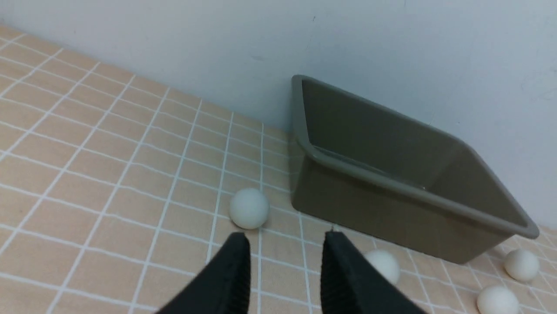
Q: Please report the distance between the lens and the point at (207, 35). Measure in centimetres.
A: 52.4 centimetres
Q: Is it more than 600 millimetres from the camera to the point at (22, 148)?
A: no
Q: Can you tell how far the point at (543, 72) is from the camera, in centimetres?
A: 55.6 centimetres
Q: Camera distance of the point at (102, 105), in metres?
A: 0.462 metres
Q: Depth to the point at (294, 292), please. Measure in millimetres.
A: 358 millimetres
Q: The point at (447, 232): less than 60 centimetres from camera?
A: yes
